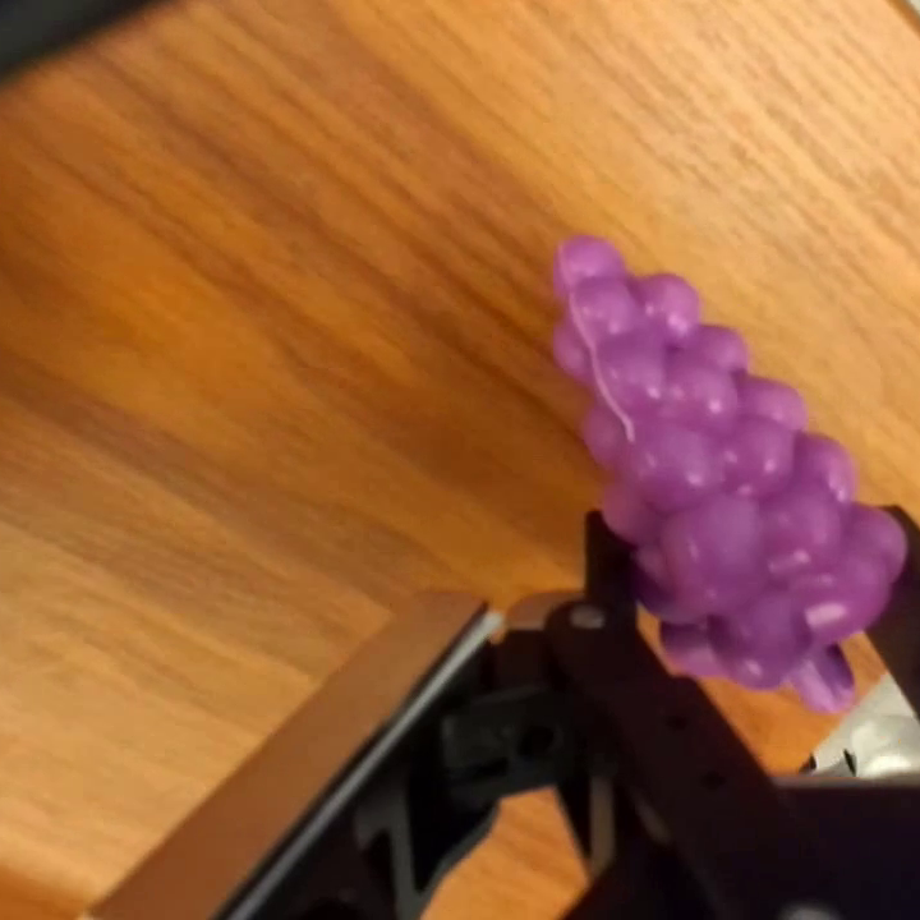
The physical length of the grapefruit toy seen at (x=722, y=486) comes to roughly seventy-eight millimetres.
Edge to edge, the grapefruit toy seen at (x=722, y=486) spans thirty-six millimetres.
